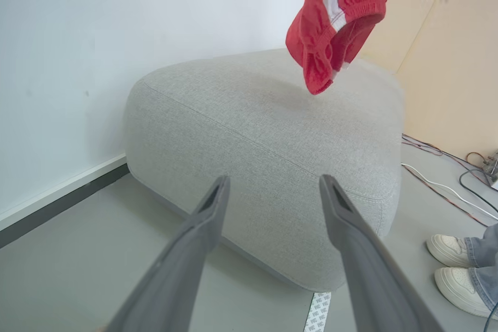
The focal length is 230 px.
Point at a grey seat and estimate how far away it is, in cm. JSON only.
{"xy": [226, 116], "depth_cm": 37.1}
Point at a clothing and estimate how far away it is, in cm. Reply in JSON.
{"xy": [332, 26], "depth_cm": 28.1}
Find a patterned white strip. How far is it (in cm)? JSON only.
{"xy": [320, 300], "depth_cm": 48.4}
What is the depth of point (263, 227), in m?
0.37
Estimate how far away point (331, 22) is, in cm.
28.0
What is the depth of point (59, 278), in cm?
38.9
